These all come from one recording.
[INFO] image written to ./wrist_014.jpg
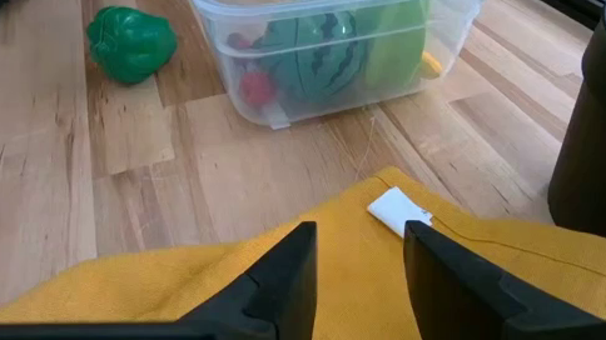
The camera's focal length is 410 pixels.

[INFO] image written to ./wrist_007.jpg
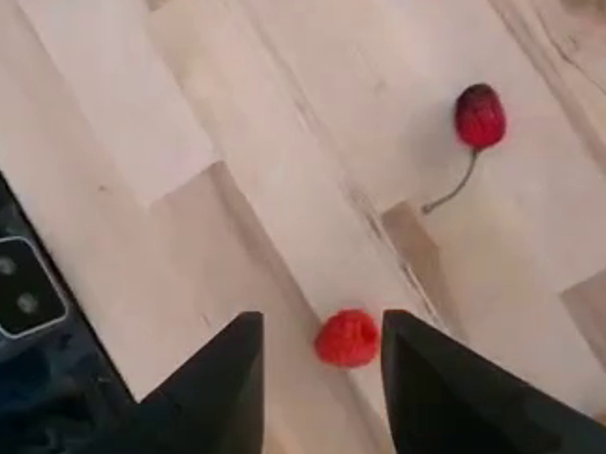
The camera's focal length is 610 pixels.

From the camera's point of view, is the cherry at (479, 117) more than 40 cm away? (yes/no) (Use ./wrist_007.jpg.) no
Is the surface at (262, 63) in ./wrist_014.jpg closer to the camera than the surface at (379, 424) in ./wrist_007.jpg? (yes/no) yes
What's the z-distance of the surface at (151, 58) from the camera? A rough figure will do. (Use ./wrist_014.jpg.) approx. 27 cm
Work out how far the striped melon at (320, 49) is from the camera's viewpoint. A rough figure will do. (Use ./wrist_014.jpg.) approx. 22 cm
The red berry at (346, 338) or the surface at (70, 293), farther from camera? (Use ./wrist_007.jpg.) the surface at (70, 293)
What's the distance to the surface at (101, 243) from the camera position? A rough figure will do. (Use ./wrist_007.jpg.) approx. 28 cm
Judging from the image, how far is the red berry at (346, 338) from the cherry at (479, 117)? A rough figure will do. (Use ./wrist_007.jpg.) approx. 10 cm
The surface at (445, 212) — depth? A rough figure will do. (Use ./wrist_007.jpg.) approx. 25 cm
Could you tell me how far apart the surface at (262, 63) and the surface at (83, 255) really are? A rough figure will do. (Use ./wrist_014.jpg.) approx. 13 cm
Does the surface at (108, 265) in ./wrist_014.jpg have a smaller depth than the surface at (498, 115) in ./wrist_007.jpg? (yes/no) yes
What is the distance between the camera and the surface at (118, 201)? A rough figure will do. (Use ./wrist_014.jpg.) approx. 21 cm
